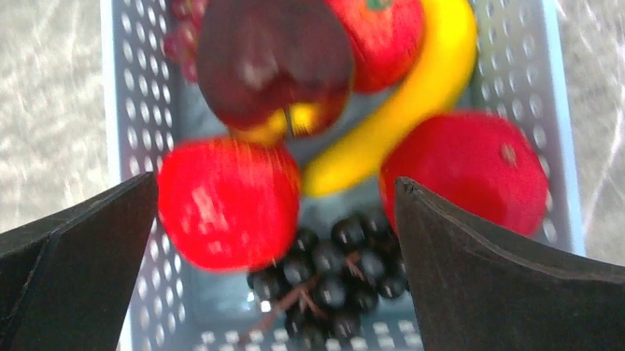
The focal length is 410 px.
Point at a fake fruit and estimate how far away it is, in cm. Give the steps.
Pixel: (228, 203)
Edge pixels: (228, 137), (228, 272)
Apparent span = 272 - 137 = 135 px
True span ~ 6.8 cm
Distance from the camera = focal length * true span / apparent span = 410 * 6.8 / 135 = 20.7 cm
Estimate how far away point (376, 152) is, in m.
0.23
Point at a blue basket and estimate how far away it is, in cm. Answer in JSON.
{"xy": [122, 51], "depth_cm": 20.1}
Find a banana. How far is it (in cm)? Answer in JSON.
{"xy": [418, 90], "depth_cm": 23.3}
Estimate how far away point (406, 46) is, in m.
0.21
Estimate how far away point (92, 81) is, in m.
0.28
